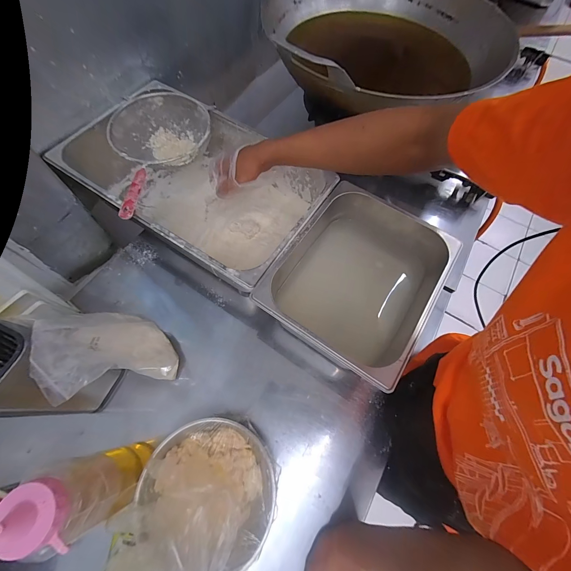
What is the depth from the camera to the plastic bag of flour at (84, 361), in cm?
41.7
